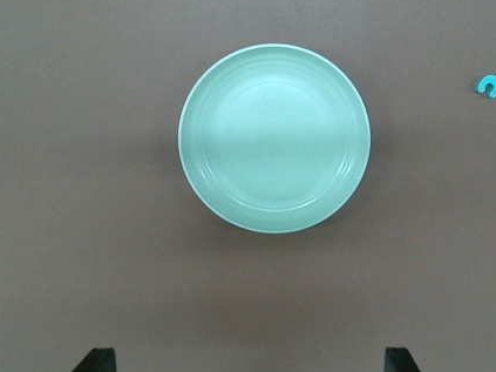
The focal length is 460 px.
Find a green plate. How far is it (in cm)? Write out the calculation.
Pixel: (274, 130)
Edges: (178, 139), (369, 139)
Size in pixels = 369 - 178 = 191 px
Actual size ≈ 19.6 cm
Distance = focal length × actual size / size in pixels = 460 × 19.6 / 191 = 47.2 cm
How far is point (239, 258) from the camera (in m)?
0.531
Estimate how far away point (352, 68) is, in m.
0.472
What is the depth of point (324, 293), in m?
0.545
